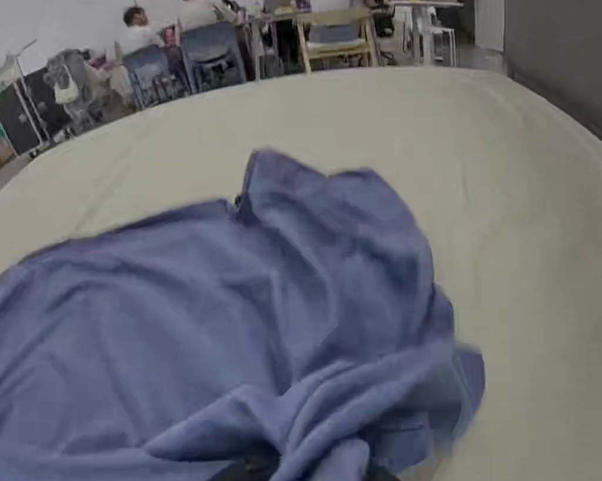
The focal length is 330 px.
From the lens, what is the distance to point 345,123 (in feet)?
2.025

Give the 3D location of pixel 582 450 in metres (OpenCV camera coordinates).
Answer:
(0.199, 0.132, 0.144)

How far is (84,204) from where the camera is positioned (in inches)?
22.79

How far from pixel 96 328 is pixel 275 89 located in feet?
2.863

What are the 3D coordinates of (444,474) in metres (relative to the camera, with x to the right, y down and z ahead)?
(0.091, 0.140, 0.159)

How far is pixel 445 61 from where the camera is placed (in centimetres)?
381.2

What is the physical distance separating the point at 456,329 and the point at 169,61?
3.730 m

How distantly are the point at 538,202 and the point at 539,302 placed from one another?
0.578 feet

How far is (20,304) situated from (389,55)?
4.450 meters

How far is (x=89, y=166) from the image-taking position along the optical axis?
787mm

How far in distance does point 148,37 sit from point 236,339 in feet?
11.670

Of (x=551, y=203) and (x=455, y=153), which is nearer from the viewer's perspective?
(x=551, y=203)

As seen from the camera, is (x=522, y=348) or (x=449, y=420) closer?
(x=449, y=420)

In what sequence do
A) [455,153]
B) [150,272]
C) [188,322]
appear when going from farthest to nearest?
[455,153]
[150,272]
[188,322]

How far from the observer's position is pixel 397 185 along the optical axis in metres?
0.420

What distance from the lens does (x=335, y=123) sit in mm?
626

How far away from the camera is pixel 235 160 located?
0.563 meters

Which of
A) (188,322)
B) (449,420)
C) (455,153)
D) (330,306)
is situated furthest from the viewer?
(455,153)

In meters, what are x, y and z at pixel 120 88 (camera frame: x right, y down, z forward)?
(-2.179, -1.978, 3.576)

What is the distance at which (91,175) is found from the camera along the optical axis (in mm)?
710

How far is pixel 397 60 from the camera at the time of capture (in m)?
3.700

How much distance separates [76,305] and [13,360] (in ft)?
0.348

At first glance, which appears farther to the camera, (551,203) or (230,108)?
(230,108)
